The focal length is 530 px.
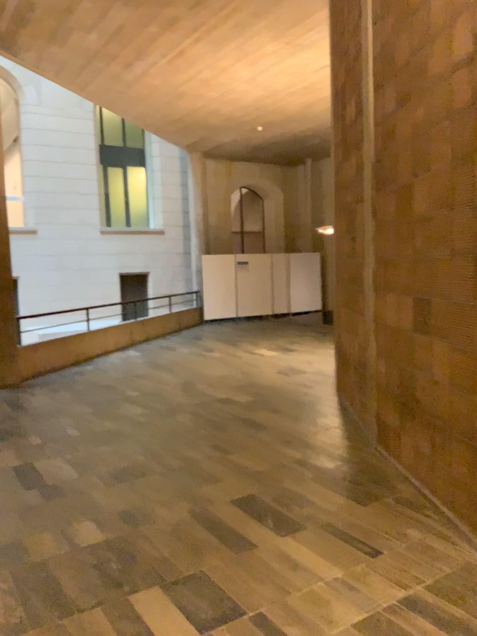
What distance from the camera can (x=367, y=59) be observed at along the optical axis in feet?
13.7

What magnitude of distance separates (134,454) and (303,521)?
1.78 m

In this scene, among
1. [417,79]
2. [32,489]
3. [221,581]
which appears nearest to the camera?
[221,581]

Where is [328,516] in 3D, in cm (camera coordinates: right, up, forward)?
(54, -123, 326)

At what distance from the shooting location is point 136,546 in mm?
2984

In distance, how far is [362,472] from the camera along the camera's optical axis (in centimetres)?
392

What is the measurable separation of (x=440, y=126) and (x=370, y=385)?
86.9 inches

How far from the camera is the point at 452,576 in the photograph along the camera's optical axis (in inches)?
103

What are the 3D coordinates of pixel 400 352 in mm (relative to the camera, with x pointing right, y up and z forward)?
(1143, -261, 3787)

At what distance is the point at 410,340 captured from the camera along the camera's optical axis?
11.8 feet

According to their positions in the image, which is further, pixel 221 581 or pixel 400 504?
pixel 400 504

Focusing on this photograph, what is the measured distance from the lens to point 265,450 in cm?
445

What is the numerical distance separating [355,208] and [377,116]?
0.79m

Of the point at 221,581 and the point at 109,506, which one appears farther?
the point at 109,506

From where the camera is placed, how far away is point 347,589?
254 cm

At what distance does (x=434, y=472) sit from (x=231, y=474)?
57.4 inches

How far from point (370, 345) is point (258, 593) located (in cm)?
243

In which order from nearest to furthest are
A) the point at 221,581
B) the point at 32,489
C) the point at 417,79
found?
the point at 221,581
the point at 417,79
the point at 32,489

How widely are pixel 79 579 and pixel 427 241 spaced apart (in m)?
2.71

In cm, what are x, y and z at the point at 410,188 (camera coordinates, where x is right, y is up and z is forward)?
(111, 83, 346)

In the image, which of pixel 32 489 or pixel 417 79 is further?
pixel 32 489

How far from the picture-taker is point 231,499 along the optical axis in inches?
139

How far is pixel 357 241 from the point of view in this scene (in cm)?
460
